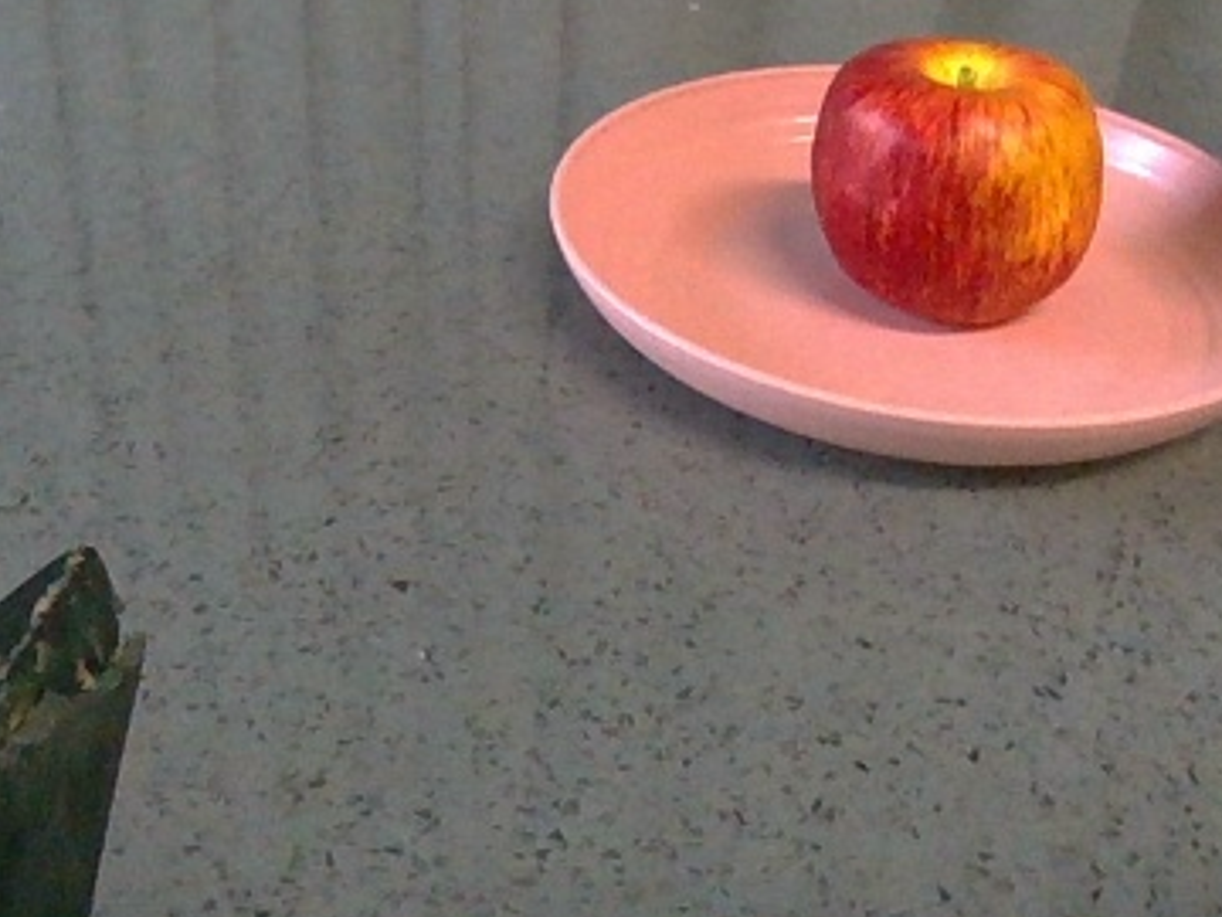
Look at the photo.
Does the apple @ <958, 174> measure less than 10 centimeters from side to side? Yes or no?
yes
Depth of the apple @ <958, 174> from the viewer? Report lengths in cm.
31.0
